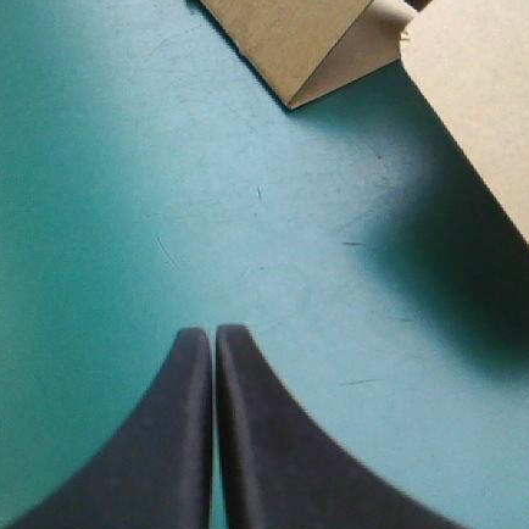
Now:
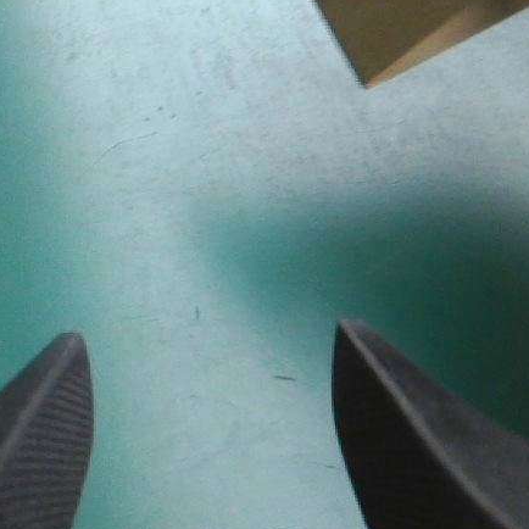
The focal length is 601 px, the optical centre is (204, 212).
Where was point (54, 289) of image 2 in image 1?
[117, 184]
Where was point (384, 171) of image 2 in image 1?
hidden
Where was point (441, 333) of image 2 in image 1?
hidden
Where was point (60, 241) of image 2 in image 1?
[118, 140]
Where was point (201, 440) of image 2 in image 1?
[273, 306]
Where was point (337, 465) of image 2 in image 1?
[412, 318]
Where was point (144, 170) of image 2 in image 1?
[192, 64]
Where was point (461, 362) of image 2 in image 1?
out of view
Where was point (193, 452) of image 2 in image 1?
[266, 317]
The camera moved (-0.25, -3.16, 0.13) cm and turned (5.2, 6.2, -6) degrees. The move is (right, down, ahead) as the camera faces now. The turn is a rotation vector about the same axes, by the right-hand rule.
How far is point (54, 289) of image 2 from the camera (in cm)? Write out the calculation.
In image 1: (117, 184)
Lens distortion: small
Without the rotation = (117, 184) rotated by (-5.2, -6.2, 6) degrees = (50, 226)
Shift in y = 226 - 289 = -63 px
Pixels from centre = 226 - 212 = 14 px
Depth = (focal length * move down - pixels from centre * move ahead) / shift = (601 * (-3.16) - 14 * 0.13) / (-63) = (-1899.16 - 1.82) / (-63) = -1900.98 / (-63) = 30.2 cm
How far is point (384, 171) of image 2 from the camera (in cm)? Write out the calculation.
In image 1: hidden, so can't triangulate
Depth ≈ 36.6 cm
